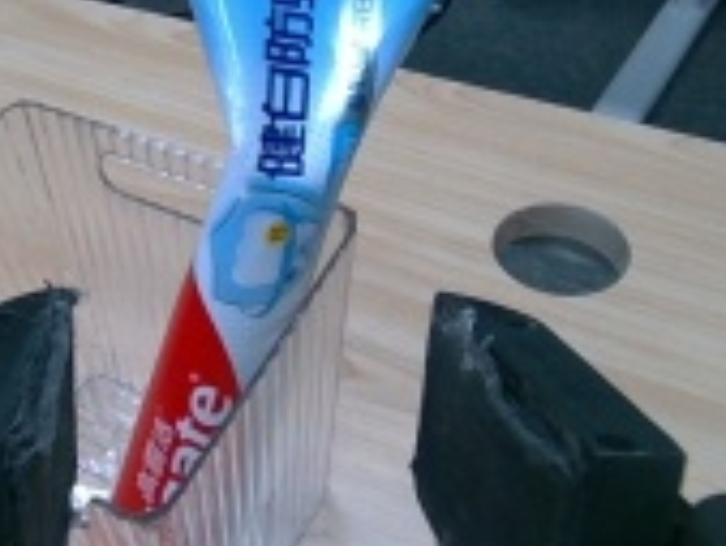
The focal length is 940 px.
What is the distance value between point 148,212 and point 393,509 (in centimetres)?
12.2

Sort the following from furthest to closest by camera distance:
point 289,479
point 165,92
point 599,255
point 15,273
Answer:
point 165,92 → point 599,255 → point 15,273 → point 289,479

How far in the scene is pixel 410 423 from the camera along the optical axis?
32.1 centimetres

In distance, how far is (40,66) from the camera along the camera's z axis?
466mm

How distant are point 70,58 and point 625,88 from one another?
3.674 ft

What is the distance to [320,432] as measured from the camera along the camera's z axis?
0.259 metres

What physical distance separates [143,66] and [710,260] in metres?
0.271

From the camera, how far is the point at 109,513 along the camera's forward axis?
17.7 cm

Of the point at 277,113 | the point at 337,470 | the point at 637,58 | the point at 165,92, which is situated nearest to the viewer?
the point at 277,113

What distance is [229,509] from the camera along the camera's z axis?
0.695 ft

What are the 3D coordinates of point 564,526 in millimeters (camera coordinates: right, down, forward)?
(16, 20, 77)

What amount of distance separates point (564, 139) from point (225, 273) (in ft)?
0.876

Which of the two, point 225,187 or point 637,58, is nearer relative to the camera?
point 225,187

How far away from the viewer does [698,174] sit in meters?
0.411

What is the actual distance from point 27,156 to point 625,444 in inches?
8.82

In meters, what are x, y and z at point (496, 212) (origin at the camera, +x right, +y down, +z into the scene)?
(0.051, -0.023, 0.393)

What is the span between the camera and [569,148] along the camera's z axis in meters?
0.422

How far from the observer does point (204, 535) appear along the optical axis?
204 millimetres

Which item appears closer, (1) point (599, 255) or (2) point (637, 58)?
(1) point (599, 255)

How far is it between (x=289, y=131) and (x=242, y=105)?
10 mm

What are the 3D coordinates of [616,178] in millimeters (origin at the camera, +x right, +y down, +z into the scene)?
(99, -37, 408)

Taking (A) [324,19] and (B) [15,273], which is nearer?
(A) [324,19]

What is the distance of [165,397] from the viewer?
20.5cm
